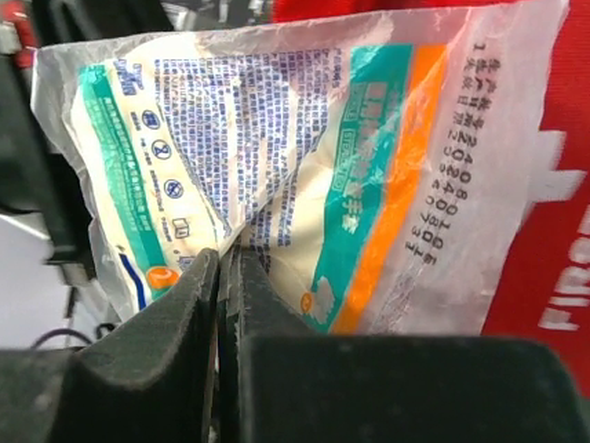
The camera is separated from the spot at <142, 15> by 7 inches.
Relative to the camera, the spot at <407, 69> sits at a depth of 5 inches.
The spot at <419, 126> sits 5 inches from the camera.
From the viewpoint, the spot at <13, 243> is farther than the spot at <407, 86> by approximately 22 inches.
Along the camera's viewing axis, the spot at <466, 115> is 5 inches out.
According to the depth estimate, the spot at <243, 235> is 5 inches from the camera.
